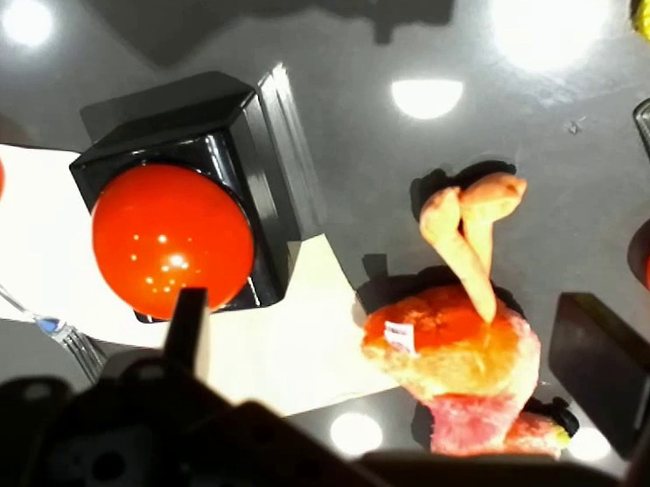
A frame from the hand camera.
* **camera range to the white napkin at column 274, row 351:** 46.8 centimetres
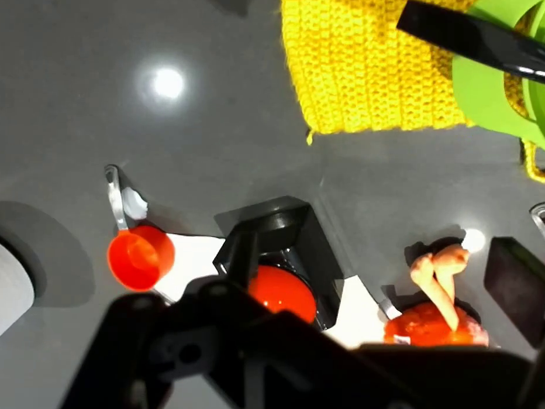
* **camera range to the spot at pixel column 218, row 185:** 46.8 centimetres
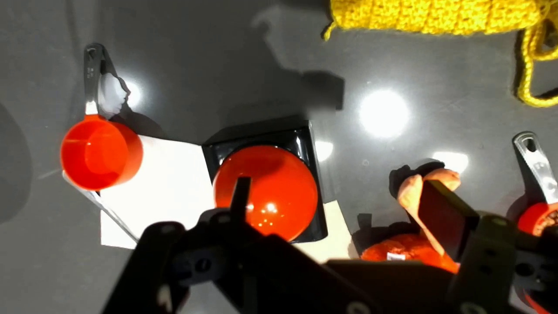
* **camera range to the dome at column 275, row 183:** 24.6 centimetres
